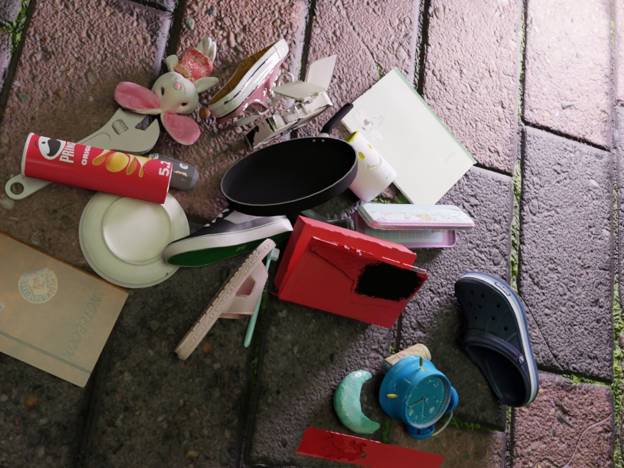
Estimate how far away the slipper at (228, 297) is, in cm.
98.7
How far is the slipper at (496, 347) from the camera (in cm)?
110.0
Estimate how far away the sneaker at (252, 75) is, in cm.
107.7
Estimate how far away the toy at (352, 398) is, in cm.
104.1
